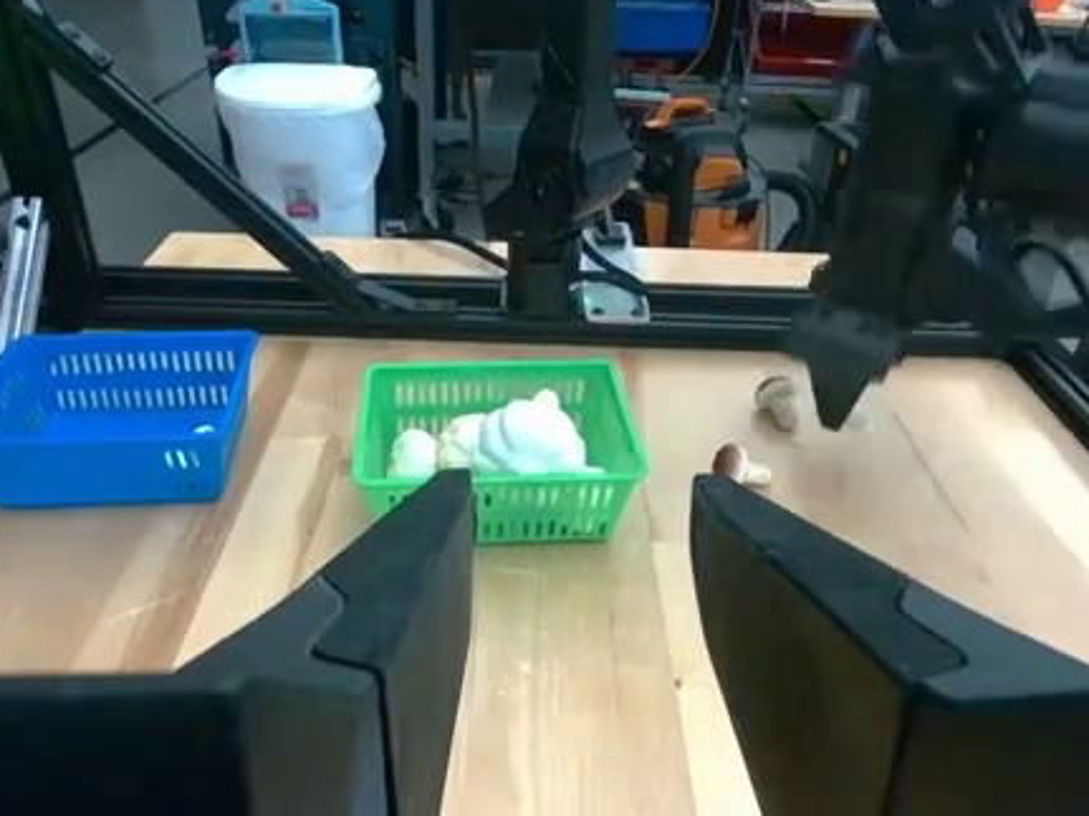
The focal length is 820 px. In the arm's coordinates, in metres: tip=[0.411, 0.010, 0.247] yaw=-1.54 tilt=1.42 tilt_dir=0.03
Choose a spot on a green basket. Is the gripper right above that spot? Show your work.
Green basket: at (539, 509)
Spot straight below the gripper: below the image
Offset right in the image ≈ 0.003 m
Offset up in the image ≈ 0.253 m
Image right, in the arm's axes = (cos(yaw), sin(yaw)) = (cos(-1.54), sin(-1.54)) = (0.031, -1.000)
Image up, in the arm's axes = (-sin(yaw), cos(yaw)) = (1.000, 0.031)
Move = offset right * image right + offset up * image up = 0.003 * (0.031, -1.000) + 0.253 * (1.000, 0.031) = (0.253, 0.005) m
Target = tip + move = (0.411, 0.010) + (0.253, 0.005) = (0.664, 0.015) m
Distance to move = sqrt(0.253^2 + 0.005^2) = 0.253 m
Lined up (within 0.02 m)? 0.253 >= 0.02, so no
